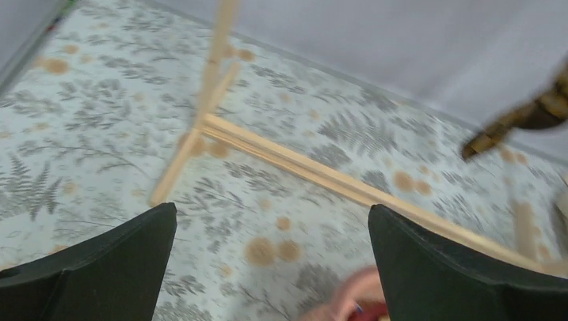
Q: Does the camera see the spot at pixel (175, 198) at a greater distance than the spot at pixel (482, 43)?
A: no
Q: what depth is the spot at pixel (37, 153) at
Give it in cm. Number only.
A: 41.6
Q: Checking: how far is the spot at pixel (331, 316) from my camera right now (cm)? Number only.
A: 26.4
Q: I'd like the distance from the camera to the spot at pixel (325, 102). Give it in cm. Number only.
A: 61.4
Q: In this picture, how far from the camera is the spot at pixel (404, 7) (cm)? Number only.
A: 55.2
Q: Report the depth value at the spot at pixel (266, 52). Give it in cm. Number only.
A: 62.4
